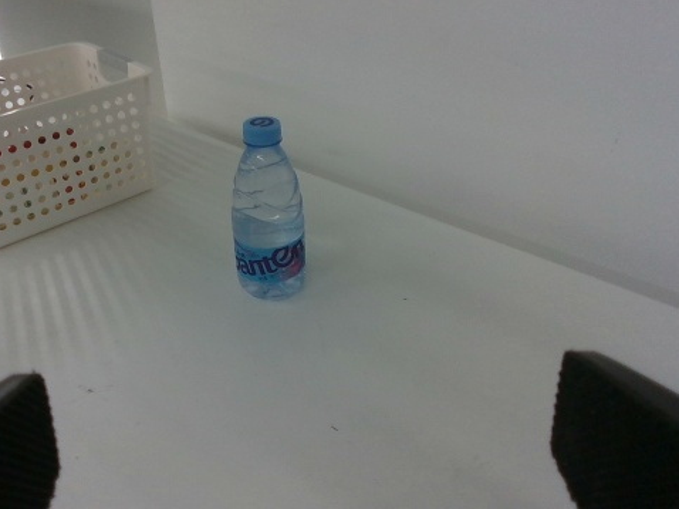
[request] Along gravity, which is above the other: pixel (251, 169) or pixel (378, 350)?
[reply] Pixel (251, 169).
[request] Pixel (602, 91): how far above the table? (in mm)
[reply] ~157 millimeters.
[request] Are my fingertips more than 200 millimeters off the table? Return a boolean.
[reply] True.
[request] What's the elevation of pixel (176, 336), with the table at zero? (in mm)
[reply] ~0 millimeters.
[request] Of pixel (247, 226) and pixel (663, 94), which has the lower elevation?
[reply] Pixel (247, 226).
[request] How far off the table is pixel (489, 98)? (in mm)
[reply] ~130 millimeters.
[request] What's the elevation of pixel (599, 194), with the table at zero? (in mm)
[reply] ~61 millimeters.
